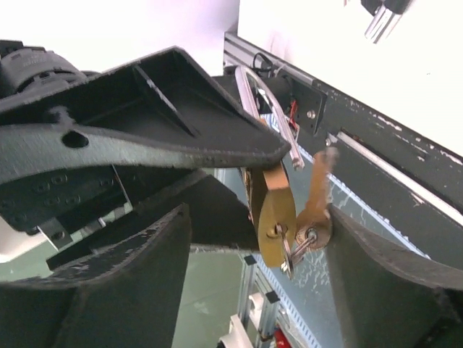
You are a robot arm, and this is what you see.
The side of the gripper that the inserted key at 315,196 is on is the right.
